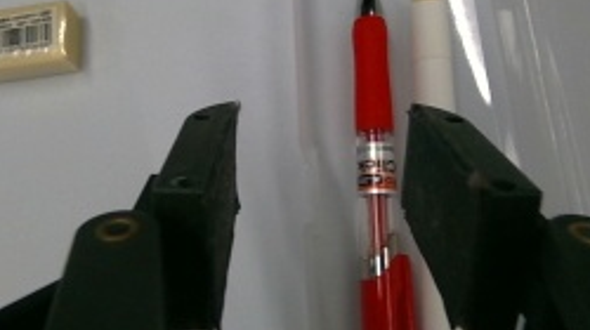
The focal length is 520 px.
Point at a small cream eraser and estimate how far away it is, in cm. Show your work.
Location: (27, 38)
Edges: (21, 9), (30, 76)
Size in the image = √((30 − 21)² + (76 − 9)²) = 68 px
True size ≈ 2.4 cm
Depth = focal length × true size ÷ size in the image = 520 × 2.4 ÷ 68 = 18.4 cm
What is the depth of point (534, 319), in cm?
6.8
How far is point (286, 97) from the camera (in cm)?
17.3
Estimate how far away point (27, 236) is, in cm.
16.5
